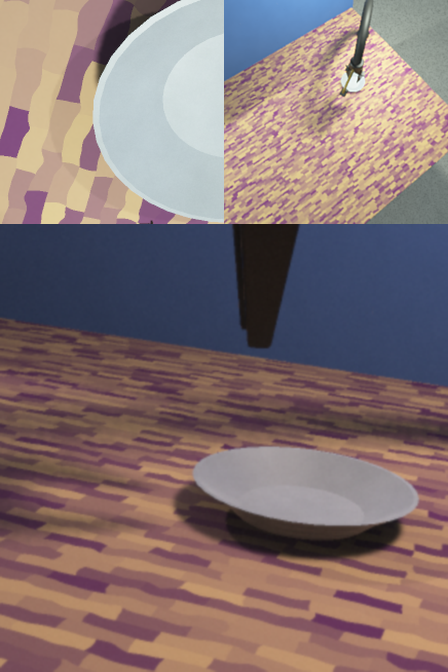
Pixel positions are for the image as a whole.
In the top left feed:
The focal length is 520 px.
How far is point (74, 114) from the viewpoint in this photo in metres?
0.285

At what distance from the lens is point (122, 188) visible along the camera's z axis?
0.320 metres

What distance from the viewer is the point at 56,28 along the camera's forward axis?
251 millimetres

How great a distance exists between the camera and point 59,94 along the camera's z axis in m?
0.277
